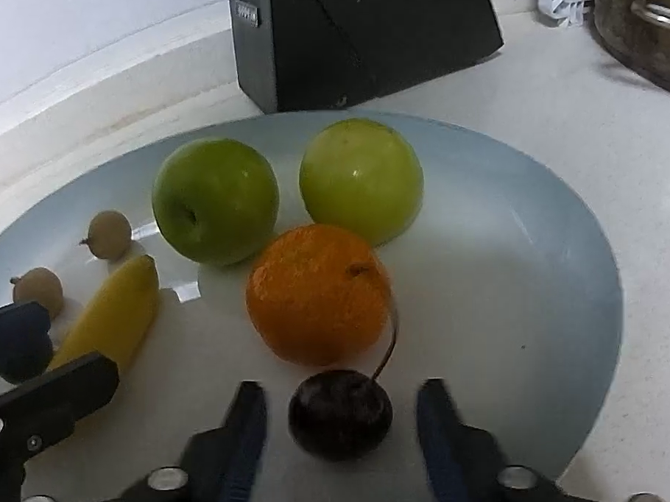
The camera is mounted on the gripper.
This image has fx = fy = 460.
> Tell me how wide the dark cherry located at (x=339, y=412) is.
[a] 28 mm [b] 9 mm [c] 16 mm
a
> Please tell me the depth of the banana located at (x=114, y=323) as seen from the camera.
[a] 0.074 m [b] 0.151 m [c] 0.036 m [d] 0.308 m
b
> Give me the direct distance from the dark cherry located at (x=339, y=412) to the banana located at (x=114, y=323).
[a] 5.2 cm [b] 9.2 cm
b
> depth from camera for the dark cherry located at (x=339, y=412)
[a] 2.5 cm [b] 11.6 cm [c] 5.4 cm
b
